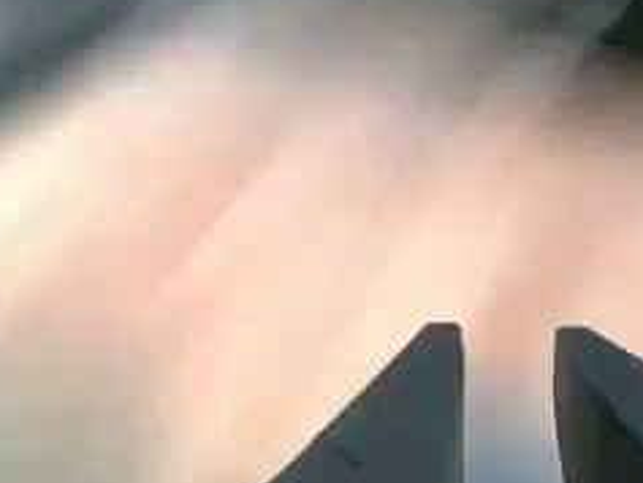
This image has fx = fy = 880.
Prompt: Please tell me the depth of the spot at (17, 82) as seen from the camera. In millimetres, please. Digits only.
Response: 514

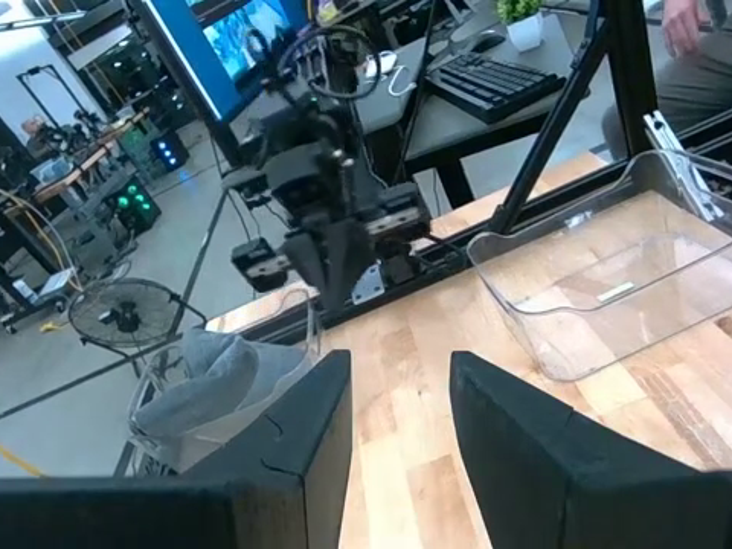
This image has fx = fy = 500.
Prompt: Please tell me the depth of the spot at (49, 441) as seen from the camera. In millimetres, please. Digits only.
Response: 2580

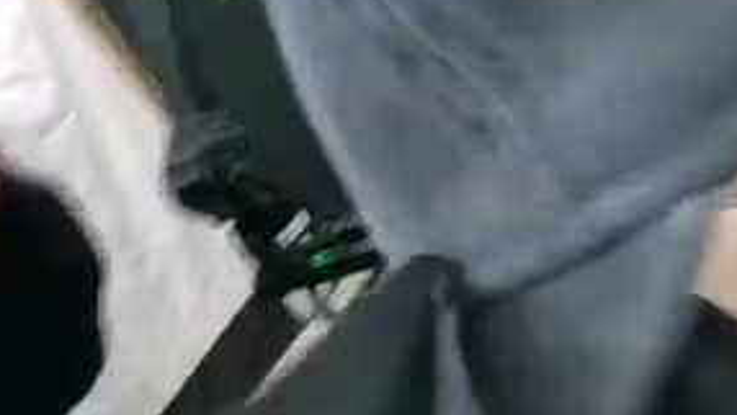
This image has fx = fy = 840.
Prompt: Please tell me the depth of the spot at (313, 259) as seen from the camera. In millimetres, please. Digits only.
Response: 801

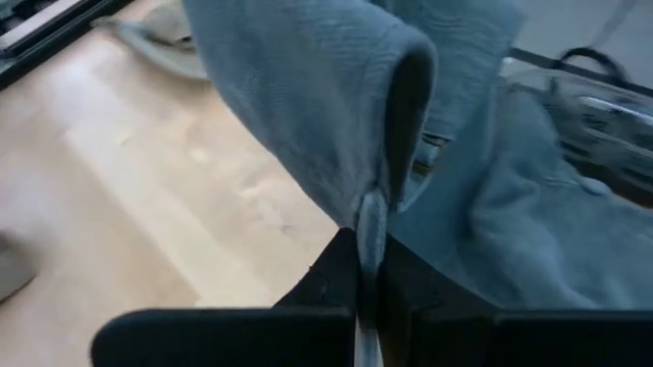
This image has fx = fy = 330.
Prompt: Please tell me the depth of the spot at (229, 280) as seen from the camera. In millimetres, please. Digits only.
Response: 283

